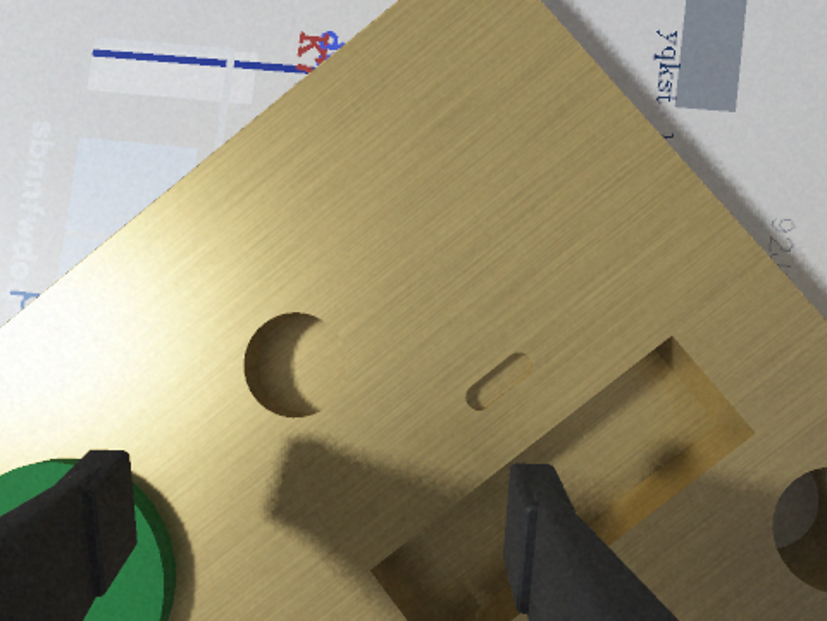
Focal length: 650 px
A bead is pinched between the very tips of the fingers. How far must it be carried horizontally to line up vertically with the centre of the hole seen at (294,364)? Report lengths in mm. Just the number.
27
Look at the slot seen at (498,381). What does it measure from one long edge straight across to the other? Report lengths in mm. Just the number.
6
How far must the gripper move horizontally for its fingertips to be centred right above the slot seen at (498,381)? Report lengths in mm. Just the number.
41
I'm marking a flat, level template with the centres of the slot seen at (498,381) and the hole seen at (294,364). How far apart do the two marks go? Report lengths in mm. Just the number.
47
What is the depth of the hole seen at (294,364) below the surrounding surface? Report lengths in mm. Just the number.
12
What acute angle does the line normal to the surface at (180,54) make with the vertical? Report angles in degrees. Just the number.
0
